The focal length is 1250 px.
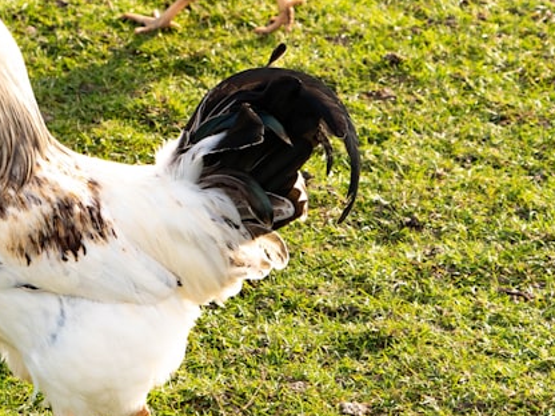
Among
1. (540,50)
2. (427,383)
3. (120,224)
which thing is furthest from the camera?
(540,50)

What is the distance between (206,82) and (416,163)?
1239 millimetres

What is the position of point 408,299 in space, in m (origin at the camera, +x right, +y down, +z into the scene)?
(0.55, 0.39, 5.33)

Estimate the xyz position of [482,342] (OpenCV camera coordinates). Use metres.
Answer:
(0.83, 0.54, 5.13)

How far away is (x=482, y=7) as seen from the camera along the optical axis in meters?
7.23

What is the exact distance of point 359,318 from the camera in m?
5.22

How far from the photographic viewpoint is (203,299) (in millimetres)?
4346

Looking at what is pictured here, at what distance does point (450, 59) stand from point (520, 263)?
164cm

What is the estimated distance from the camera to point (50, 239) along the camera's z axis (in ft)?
13.1

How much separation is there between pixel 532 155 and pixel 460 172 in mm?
412

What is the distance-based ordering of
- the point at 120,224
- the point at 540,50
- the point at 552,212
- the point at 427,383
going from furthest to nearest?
the point at 540,50, the point at 552,212, the point at 427,383, the point at 120,224

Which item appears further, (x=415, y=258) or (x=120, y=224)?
(x=415, y=258)

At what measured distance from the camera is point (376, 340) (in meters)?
5.13

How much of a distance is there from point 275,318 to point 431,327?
643 mm

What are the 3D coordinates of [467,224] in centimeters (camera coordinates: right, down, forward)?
(86, 8, 574)

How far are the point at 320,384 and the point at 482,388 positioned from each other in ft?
2.05

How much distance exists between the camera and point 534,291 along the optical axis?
5402 millimetres

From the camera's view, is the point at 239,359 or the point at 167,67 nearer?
the point at 239,359

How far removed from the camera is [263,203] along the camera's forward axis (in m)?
4.18

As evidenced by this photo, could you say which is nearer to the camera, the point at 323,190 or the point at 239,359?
the point at 239,359

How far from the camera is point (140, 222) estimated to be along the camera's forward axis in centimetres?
415

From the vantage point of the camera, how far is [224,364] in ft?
16.4

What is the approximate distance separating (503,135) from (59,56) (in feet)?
7.76
